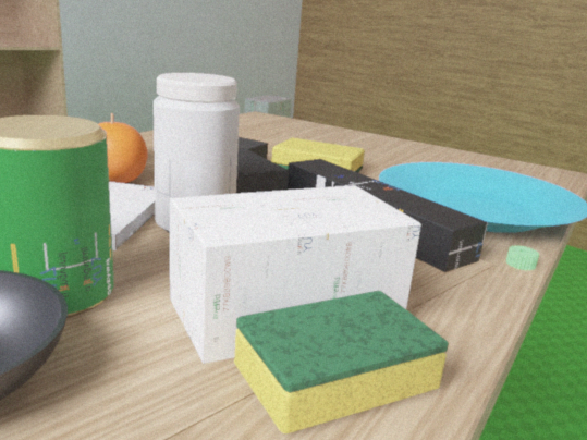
The camera depth at the plate near (490, 194) is 64.1 cm.
The jar near (194, 138) sits 42.7 cm from the camera.
The distance from the camera to the can near (46, 203) comes out to 30.0 cm.
In terms of distance to the camera, between point (162, 119) and point (391, 268) the larger belongs to point (162, 119).
From the box near (281, 256) to the can near (46, 203) it is 13.1 cm.
Checking point (253, 194) against point (195, 220), the farther from the camera turns out to be point (253, 194).
